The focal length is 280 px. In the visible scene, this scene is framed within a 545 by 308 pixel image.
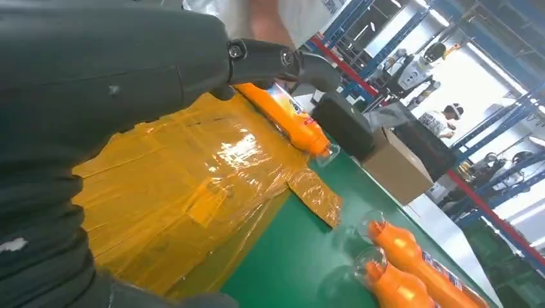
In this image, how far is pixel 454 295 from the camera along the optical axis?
1.649ft

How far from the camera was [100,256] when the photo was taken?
0.219 metres

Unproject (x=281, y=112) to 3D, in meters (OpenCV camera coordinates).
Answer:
(0.011, -0.097, 0.620)

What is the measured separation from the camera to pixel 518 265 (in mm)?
2171

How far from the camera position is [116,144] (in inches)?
12.00

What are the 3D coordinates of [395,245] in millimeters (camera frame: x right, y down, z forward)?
(230, 173, 525)

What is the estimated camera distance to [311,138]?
0.620 metres

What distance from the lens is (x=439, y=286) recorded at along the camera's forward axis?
0.502 meters

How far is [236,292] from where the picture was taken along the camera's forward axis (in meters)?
0.285

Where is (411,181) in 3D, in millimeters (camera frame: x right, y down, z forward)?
(457, 89, 922)

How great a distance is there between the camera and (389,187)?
945mm

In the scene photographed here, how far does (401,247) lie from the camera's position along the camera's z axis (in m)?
0.523
